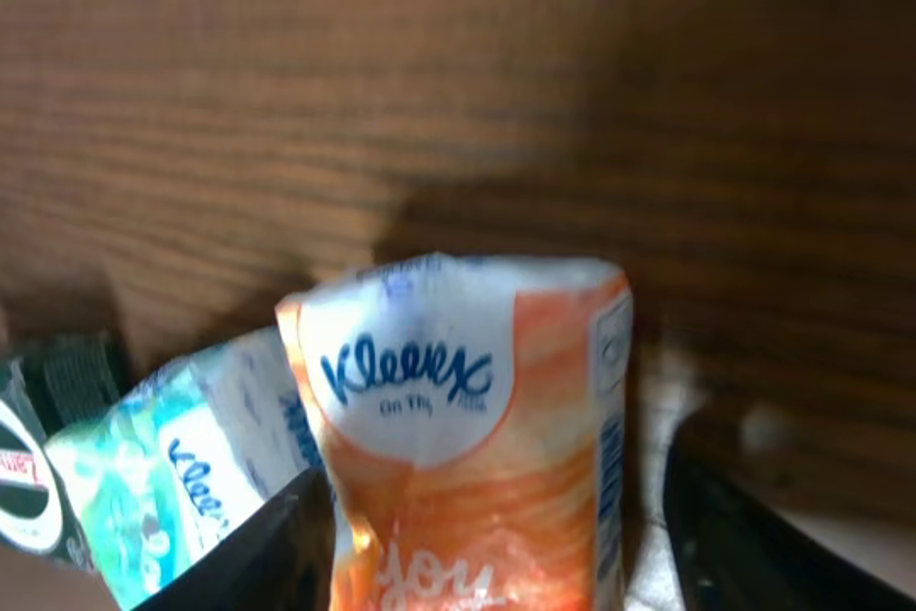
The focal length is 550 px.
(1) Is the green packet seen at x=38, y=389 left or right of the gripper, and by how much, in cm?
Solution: Left by 11.5 cm.
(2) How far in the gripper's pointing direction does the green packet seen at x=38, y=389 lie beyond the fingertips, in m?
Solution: 0.046 m.
